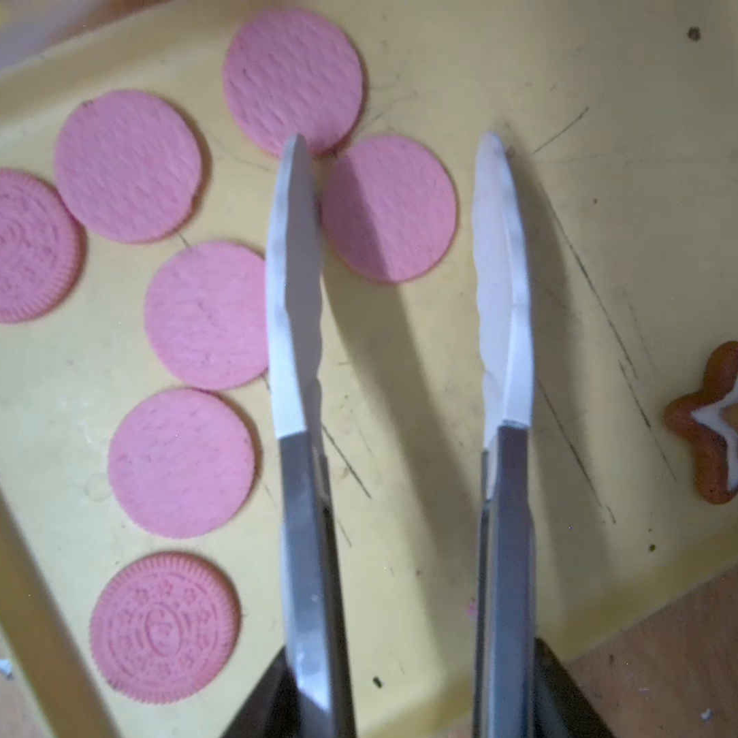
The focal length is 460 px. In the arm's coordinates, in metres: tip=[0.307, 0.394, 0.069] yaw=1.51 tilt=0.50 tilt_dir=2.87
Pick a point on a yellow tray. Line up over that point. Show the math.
Yellow tray: at (709, 222)
Going straight down, the gripper lands at: (384, 573)
Gap right in the picture ≈ 0.112 m
Gap up in the picture ≈ 0.113 m
Picture right, in the arm's axes = (cos(yaw), sin(yaw)) = (cos(1.51), sin(1.51)) = (0.061, 0.998)
Picture up, in the arm's axes = (-sin(yaw), cos(yaw)) = (-0.998, 0.061)
Move = gap right × picture right + gap up × picture up = 0.112 × (0.061, 0.998) + 0.113 × (-0.998, 0.061) = (-0.106, 0.119) m
New position = tip + move = (0.307, 0.394) + (-0.106, 0.119) = (0.201, 0.513) m
Length of the move = √((-0.106)² + 0.119²) = 0.159 m
Lined up to begin with (within 0.02 m)? 0.159 ≥ 0.02, so no
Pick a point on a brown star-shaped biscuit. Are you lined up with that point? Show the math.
Brown star-shaped biscuit: at (736, 418)
Going straight down, the gripper lands at: (384, 573)
Gap right in the picture ≈ 0.112 m
Gap up in the picture ≈ 0.049 m
Picture right, in the arm's axes = (cos(yaw), sin(yaw)) = (cos(1.51), sin(1.51)) = (0.061, 0.998)
Picture up, in the arm's axes = (-sin(yaw), cos(yaw)) = (-0.998, 0.061)
Move = gap right × picture right + gap up × picture up = 0.112 × (0.061, 0.998) + 0.049 × (-0.998, 0.061) = (-0.042, 0.115) m
New position = tip + move = (0.307, 0.394) + (-0.042, 0.115) = (0.265, 0.509) m
Length of the move = √((-0.042)² + 0.115²) = 0.122 m
Lined up (within 0.02 m)? 0.122 ≥ 0.02, so no
